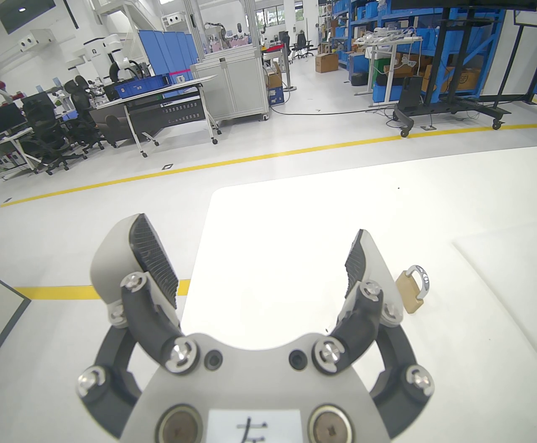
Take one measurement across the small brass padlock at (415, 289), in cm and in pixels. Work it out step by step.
True span ≈ 4.7 cm
Edge pixels: (407, 269), (421, 305)
Span in pixels = √((421 − 407)² + (305 − 269)²) = 39 px
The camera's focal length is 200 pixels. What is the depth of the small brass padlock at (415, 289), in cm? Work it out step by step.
Depth = focal length × true span / span in pixels = 200 × 4.7 / 39 = 24.1 cm
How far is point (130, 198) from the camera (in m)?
2.057
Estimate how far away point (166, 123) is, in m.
2.741
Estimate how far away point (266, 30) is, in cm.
515.1
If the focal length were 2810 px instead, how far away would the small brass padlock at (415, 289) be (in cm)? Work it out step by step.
Depth = focal length × true span / span in pixels = 2810 × 4.7 / 39 = 338.6 cm
